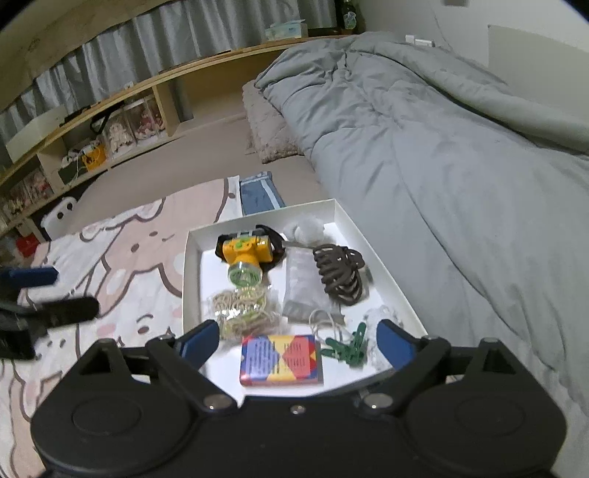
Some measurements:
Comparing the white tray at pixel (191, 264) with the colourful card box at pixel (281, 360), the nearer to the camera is the colourful card box.
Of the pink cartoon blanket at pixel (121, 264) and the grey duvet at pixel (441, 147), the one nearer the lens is the grey duvet.
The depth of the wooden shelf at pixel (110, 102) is 794 mm.
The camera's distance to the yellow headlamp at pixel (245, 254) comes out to 392 mm.
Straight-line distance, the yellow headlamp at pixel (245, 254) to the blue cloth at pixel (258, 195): 227 mm.
